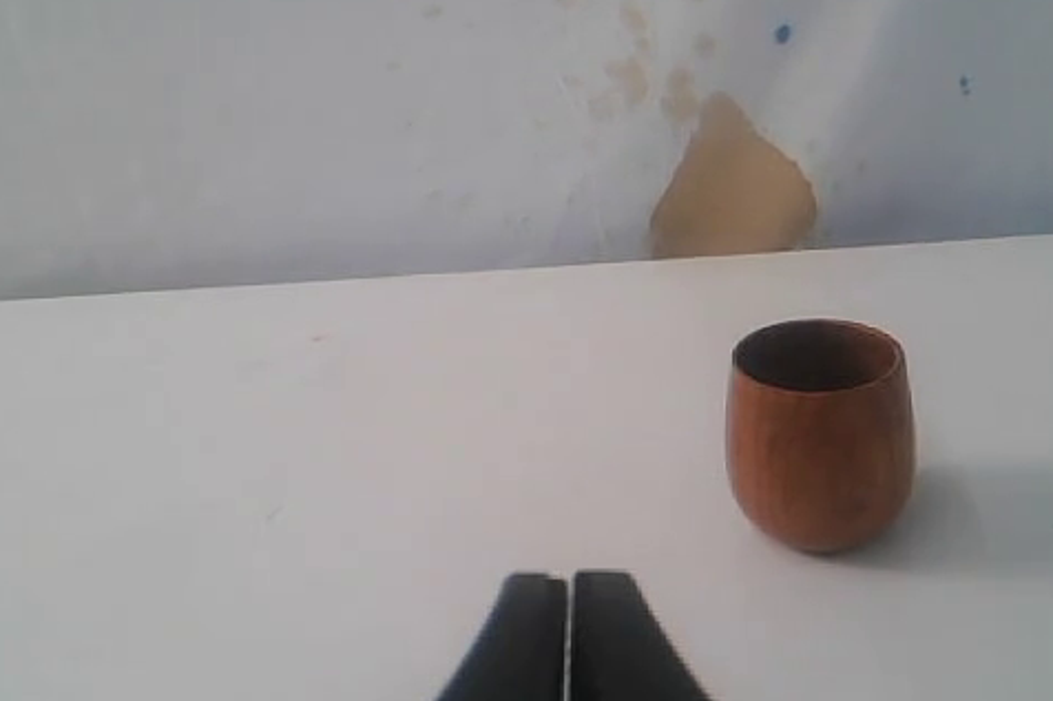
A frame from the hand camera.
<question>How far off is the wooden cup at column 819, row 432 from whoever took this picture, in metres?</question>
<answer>Estimated at 0.400 metres.</answer>
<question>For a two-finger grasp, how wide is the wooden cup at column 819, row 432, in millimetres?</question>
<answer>Close to 70 millimetres.</answer>
